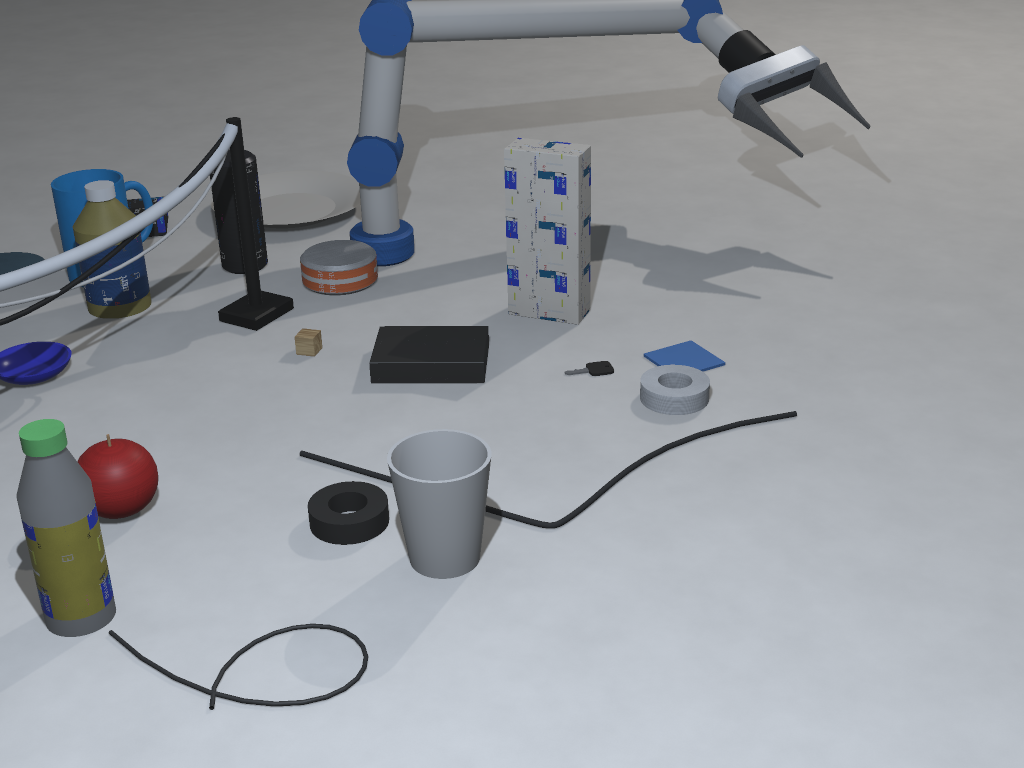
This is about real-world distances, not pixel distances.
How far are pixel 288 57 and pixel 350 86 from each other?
0.779ft

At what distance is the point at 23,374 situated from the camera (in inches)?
53.01

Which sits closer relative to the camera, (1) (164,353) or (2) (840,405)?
(2) (840,405)

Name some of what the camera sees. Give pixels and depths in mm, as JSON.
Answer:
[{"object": "bottle", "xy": [63, 534], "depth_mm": 945}, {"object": "cube", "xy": [308, 342], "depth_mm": 1370}]

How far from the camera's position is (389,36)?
145.5 centimetres

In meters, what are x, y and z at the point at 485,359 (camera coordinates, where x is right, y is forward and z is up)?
(-0.026, 1.329, 0.024)

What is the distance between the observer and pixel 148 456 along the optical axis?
43.83 inches

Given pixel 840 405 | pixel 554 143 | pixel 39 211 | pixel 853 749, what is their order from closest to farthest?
pixel 853 749
pixel 840 405
pixel 554 143
pixel 39 211

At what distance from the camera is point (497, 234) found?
65.25 inches

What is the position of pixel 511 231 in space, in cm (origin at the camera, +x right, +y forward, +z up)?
(-0.1, 140.7, 15.7)

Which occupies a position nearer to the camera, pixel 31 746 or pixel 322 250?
pixel 31 746

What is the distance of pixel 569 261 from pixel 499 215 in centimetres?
33.7

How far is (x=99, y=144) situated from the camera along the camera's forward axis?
2008 mm

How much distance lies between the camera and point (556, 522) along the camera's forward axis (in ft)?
3.585

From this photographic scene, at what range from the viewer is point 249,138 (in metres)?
2.017

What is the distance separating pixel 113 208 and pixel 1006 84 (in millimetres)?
1448

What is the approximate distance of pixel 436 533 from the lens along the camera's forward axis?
1.011m

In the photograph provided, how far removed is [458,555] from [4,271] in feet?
2.688
